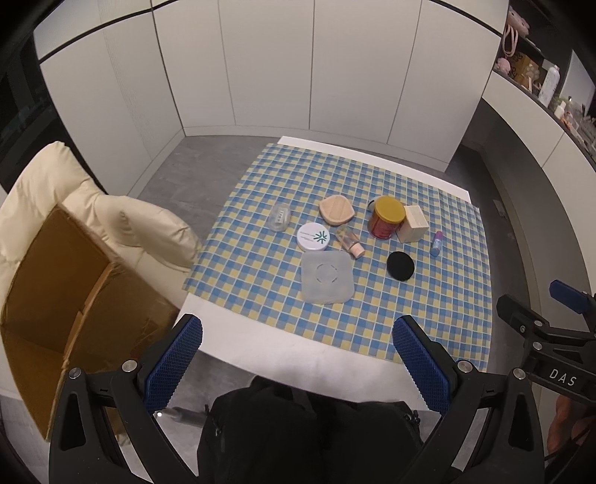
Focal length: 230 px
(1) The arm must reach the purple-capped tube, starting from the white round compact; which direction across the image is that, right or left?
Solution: right
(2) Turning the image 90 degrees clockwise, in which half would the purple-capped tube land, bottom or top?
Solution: bottom
